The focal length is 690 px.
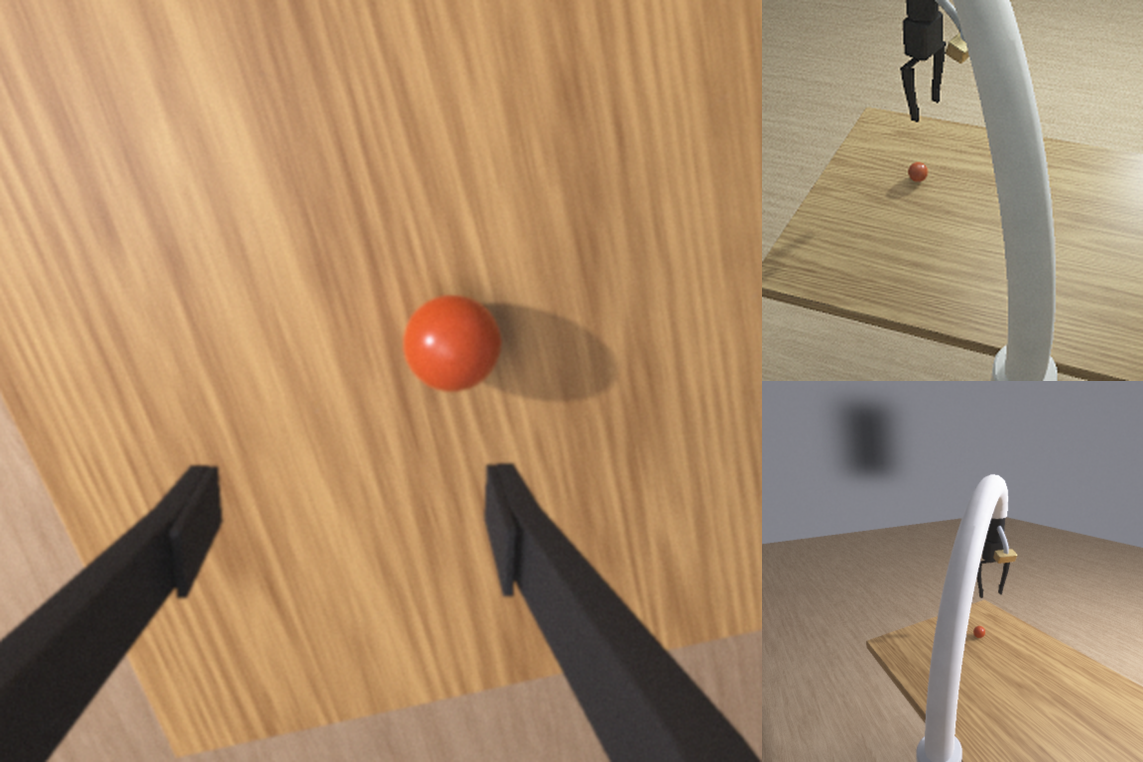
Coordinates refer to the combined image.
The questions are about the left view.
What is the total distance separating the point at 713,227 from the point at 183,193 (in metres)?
0.22

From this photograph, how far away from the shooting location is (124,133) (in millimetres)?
280

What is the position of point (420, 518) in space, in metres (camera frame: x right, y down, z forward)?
(0.019, 0.066, 0.334)

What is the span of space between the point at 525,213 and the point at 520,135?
3.1cm

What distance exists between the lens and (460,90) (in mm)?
270

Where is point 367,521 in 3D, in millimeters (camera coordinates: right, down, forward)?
(-6, 68, 335)

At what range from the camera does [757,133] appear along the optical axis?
272 mm

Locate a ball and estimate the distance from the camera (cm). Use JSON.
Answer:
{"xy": [453, 344], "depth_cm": 26.4}

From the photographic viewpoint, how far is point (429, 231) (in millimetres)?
289

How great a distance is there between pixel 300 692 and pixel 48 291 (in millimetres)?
236

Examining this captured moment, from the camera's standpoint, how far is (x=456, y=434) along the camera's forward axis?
1.046 ft

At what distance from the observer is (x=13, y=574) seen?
121.1cm

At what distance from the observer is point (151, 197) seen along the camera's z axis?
0.944ft

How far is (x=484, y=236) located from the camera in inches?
11.36
